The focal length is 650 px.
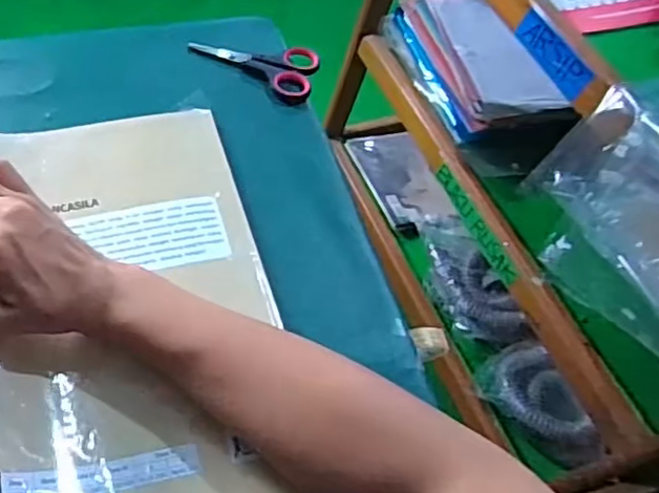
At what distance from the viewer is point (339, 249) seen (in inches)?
18.95

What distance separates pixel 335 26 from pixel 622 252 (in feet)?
3.654

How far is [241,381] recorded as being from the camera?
358 mm

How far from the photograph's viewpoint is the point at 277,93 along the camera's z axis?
1.772 feet

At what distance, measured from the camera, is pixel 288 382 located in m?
0.356

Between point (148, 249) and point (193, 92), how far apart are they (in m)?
0.154

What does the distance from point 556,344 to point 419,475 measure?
58.3cm

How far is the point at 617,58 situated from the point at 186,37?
20.47 inches

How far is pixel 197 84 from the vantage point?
20.51 inches

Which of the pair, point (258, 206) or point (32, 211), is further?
point (258, 206)

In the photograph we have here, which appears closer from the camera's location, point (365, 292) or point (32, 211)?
point (32, 211)

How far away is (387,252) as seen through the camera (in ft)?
3.930

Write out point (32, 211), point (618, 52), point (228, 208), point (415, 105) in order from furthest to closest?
1. point (415, 105)
2. point (618, 52)
3. point (228, 208)
4. point (32, 211)

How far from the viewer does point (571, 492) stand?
915 millimetres

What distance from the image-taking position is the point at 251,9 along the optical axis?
5.523 feet

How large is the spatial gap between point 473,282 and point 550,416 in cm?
22.6

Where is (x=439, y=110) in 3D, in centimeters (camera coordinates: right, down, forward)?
(15.3, -20.2, 99.6)

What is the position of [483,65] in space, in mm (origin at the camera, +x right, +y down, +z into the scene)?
(200, -249, 929)

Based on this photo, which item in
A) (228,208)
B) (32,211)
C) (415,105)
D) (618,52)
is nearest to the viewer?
(32,211)

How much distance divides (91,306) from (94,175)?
13.4 cm

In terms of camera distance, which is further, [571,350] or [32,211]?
[571,350]

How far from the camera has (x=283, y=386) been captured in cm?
35.6

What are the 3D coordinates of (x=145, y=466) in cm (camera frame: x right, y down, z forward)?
(-10.5, 12.3, 36.2)
